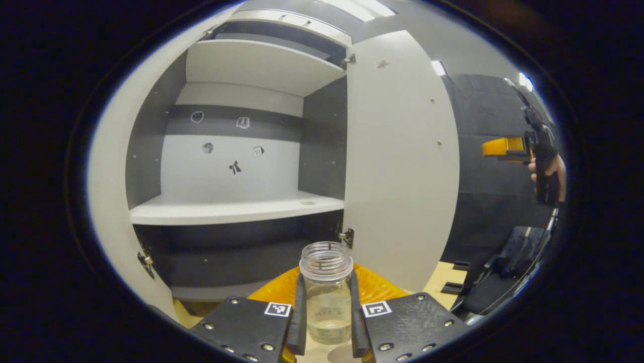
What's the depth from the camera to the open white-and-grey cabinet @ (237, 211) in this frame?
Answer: ~10.2 in
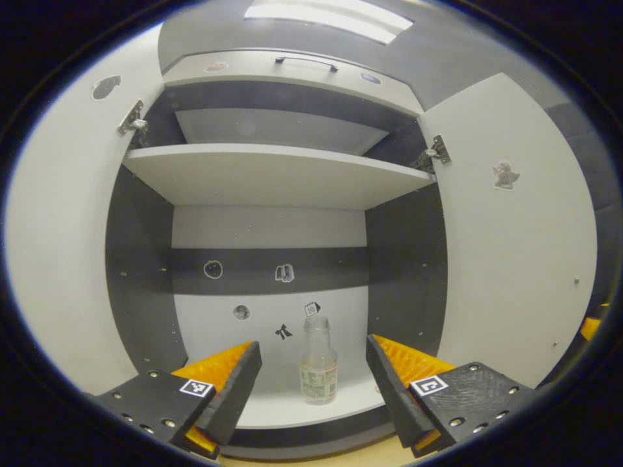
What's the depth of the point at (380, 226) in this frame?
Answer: ~19.6 in
